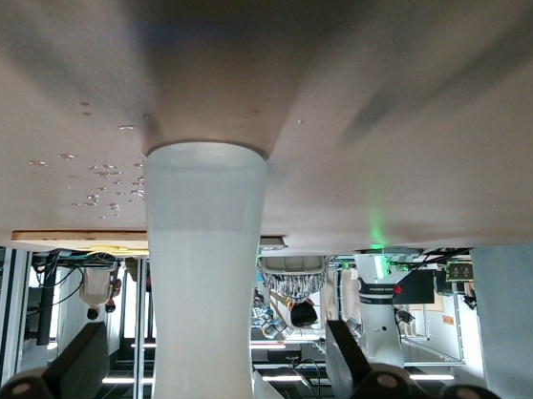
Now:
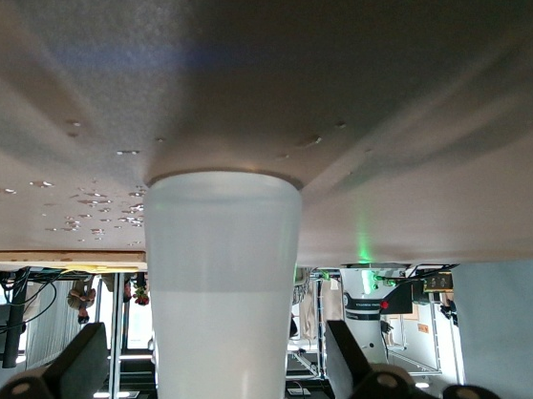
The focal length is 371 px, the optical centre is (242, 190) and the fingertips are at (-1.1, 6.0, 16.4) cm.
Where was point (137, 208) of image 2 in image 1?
[143, 180]
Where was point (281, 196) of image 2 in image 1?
[247, 161]
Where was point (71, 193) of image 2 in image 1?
[89, 165]
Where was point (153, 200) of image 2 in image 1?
[149, 166]
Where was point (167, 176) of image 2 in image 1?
[159, 147]
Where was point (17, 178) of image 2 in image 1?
[48, 150]
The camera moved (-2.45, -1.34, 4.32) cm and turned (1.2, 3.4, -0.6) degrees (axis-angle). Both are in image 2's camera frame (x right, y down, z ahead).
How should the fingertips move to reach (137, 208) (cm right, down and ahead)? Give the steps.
Same point in image 1: (143, 180)
Lens distortion: small
With the camera's turn undone = (143, 180) rotated by (-1.2, -3.4, 0.6) degrees = (119, 186)
Shift in y = 186 - 208 = -22 px
Pixels from centre = 186 - 190 = -4 px
Depth = (focal length * move down - pixels from centre * move ahead) / shift = (371 * (-1.34) - (-4) * 4.32) / (-22) = (-497.14 - (-17.28)) / (-22) = -479.86 / (-22) = 21.8 cm
Right of the camera = (x - centre x) * depth / focal length = (137 - 242) * 21.8 / 371 = -6.2 cm
Down from the camera = (y - centre y) * depth / focal length = (208 - 190) * 21.8 / 371 = 1.1 cm
From the fingertips = (right, down, depth) - fingertips = (-6.2, 1.1, 21.8) - (-1.1, 6.0, 16.4) = (-5.1, -4.9, 5.4) cm
Between the fingers? no
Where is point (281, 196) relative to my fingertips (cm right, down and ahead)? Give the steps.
Same point in image 1: (247, 161)
Lens distortion: small
With the camera's turn undone = (247, 161) rotated by (-1.2, -3.4, 0.6) degrees = (225, 169)
Shift in x = 225 - 281 = -56 px
Pixels from centre = 225 - 242 = -17 px
Depth = (focal length * move right - pixels from centre * move ahead) / shift = (371 * (-2.45) - (-17) * 4.32) / (-56) = (-908.95 - (-73.44)) / (-56) = -835.51 / (-56) = 14.9 cm
Right of the camera = (x - centre x) * depth / focal length = (281 - 242) * 14.9 / 371 = 1.6 cm
Down from the camera = (y - centre y) * depth / focal length = (196 - 190) * 14.9 / 371 = 0.2 cm
From the fingertips = (right, down, depth) - fingertips = (1.6, 0.2, 14.9) - (-1.1, 6.0, 16.4) = (2.7, -5.8, -1.5) cm
Between the fingers? no
